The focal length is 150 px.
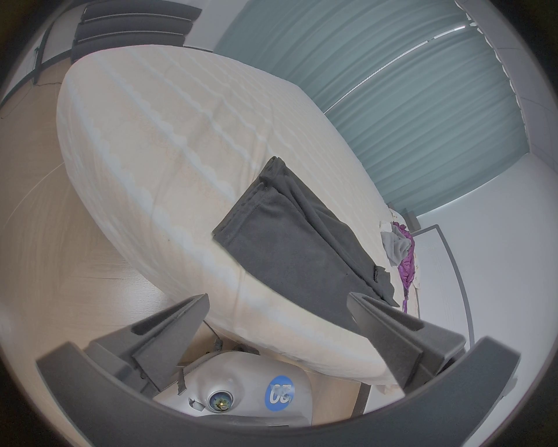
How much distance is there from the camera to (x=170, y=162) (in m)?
0.134

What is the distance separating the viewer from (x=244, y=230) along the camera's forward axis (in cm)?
16.1

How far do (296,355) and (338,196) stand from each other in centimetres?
39.2

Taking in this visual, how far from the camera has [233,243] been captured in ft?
0.495

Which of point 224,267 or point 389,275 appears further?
point 389,275

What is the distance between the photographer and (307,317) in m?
0.184

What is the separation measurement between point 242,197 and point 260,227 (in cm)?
4.4

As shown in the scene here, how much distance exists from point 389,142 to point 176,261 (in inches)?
76.79

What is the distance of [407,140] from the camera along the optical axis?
1162 mm

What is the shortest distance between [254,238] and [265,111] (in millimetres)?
347

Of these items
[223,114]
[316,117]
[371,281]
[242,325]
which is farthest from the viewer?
[316,117]

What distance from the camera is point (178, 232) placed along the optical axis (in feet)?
0.428

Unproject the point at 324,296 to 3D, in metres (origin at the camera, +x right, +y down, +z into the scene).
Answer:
(0.068, 0.109, 0.205)

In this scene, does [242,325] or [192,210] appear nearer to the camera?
[192,210]

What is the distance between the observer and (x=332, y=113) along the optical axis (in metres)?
1.318

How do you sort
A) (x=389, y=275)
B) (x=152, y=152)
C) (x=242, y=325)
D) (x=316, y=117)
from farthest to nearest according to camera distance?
(x=316, y=117), (x=389, y=275), (x=242, y=325), (x=152, y=152)

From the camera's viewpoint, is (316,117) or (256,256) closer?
(256,256)

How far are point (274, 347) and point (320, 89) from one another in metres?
1.923

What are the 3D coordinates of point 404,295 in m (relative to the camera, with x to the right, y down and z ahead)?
(0.727, 0.416, 0.656)

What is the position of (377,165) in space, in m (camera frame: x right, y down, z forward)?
(1.142, -0.671, 1.467)

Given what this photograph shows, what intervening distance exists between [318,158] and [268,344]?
472mm

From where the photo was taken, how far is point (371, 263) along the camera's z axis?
1.307 ft

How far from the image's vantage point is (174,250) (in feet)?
0.440
